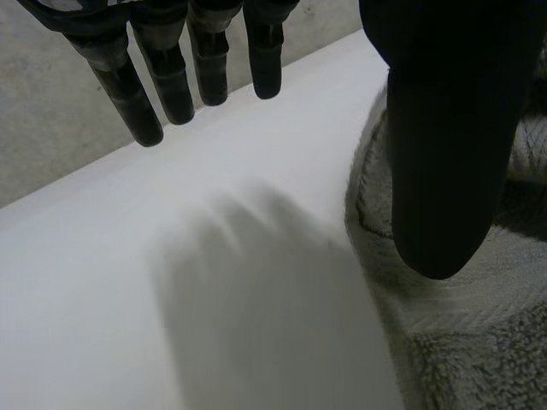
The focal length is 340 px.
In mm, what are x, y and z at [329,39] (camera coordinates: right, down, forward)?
(115, -351, 695)

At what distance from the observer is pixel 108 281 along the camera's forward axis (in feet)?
0.984

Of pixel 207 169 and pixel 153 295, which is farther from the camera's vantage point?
pixel 207 169

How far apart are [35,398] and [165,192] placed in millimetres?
224

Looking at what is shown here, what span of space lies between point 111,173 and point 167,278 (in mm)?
282

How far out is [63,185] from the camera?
52.2 cm

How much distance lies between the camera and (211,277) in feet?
0.880

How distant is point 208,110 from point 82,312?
1.320 feet

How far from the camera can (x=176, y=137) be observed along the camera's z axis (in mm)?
528

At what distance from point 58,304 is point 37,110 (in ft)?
1.212

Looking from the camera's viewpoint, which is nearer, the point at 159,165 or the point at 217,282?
the point at 217,282

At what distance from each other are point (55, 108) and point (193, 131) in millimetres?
222

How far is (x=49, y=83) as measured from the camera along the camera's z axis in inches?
20.09

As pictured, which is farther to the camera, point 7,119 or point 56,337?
point 7,119

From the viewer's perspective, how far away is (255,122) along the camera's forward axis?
464mm

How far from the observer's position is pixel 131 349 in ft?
0.788

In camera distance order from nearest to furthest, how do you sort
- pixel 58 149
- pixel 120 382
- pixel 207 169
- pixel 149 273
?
pixel 120 382 < pixel 149 273 < pixel 207 169 < pixel 58 149

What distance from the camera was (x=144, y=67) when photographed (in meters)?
0.558

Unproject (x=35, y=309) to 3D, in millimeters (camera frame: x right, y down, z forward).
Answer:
(-211, 90, 294)

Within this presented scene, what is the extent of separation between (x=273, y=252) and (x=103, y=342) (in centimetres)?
14.5

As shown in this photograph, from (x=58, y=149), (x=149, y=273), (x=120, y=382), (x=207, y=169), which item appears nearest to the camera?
(x=120, y=382)

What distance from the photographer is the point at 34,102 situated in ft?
1.671

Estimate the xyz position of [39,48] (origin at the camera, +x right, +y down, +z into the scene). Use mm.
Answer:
(-347, -236, 492)
